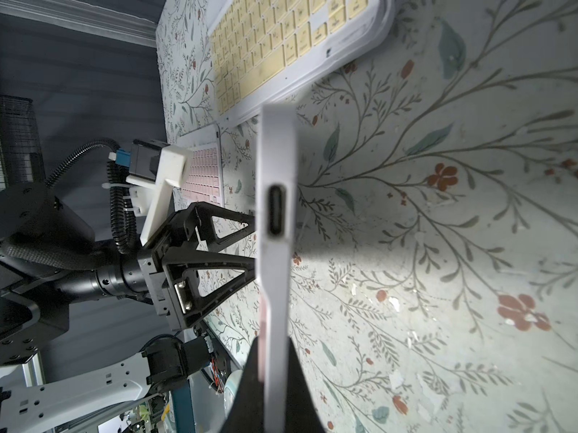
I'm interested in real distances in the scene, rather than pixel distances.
line length the spot at (553, 172) to the spot at (118, 52): 89 cm
viewer distance to the spot at (523, 314): 13 cm
depth excess of the spot at (117, 101) over the spot at (331, 24): 48 cm
3D distance between the spot at (220, 88) and the spot at (331, 24): 19 cm
nearest to cam (the spot at (553, 172)|the spot at (134, 234)): The spot at (553, 172)
depth at the spot at (118, 52): 64 cm
the spot at (220, 88) distance from viewpoint: 31 cm
